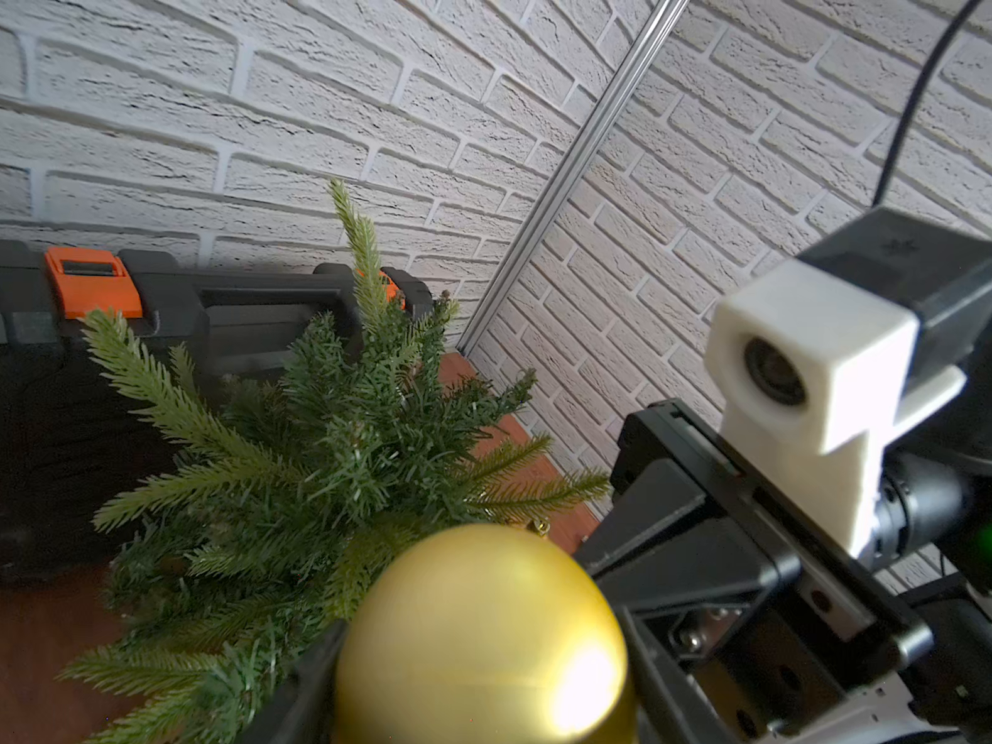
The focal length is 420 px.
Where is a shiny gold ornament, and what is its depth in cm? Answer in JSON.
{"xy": [484, 661], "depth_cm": 7.0}
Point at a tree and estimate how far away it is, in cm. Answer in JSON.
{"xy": [233, 616], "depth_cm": 26.2}
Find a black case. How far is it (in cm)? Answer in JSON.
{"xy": [40, 446], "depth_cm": 26.3}
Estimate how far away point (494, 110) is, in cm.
60.2
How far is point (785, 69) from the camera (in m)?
0.61
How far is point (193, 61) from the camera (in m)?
0.35
